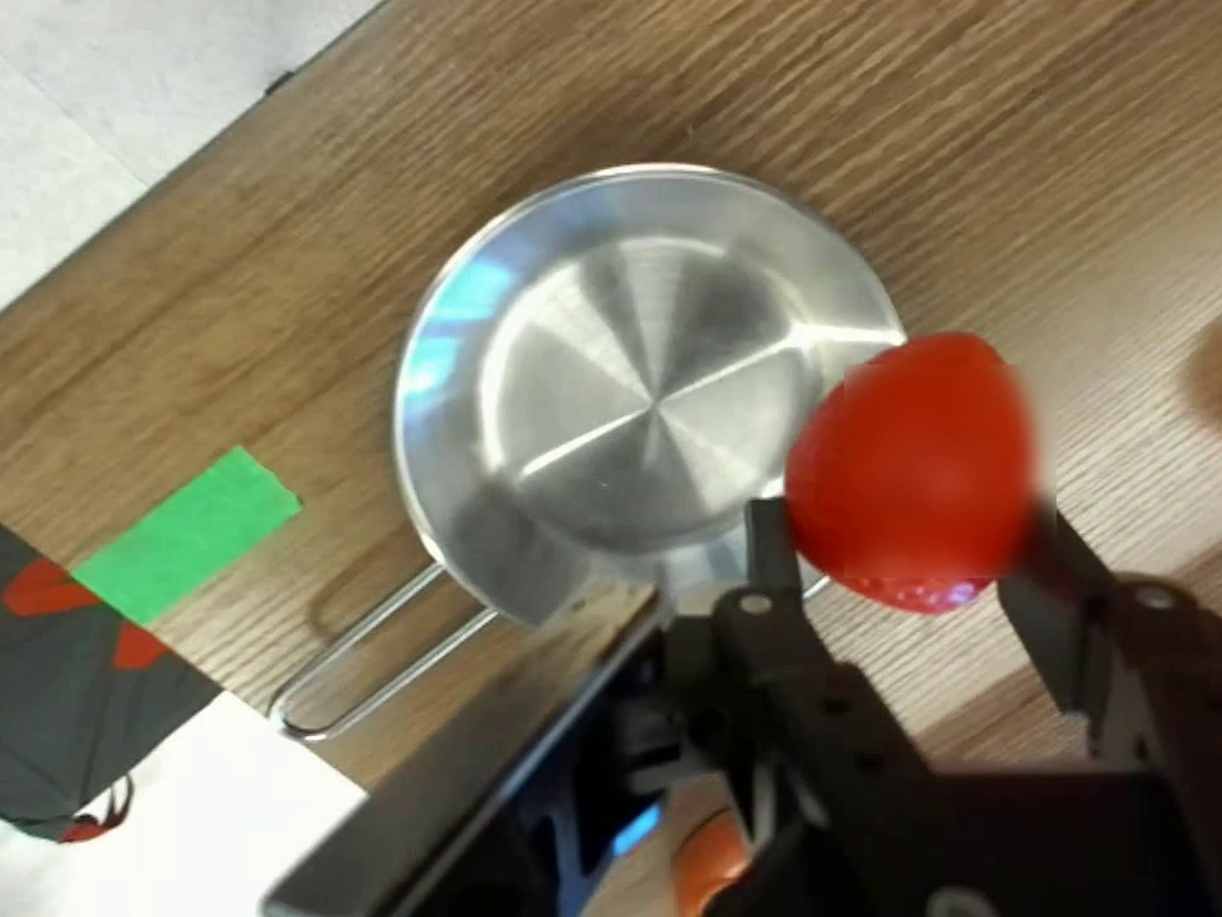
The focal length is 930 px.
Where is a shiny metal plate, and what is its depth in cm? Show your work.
Position in the image: (647, 395)
Edges: (472, 594), (757, 184)
Apparent size = sqrt((757 - 472)**2 + (594 - 184)**2) = 499 px
Actual size ~ 13.3 cm
Depth = focal length * actual size / apparent size = 930 * 13.3 / 499 = 24.8 cm
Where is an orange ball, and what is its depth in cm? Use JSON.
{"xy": [914, 464], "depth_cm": 15.3}
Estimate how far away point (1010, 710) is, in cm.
34.4
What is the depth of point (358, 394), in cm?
24.8
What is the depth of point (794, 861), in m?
0.088
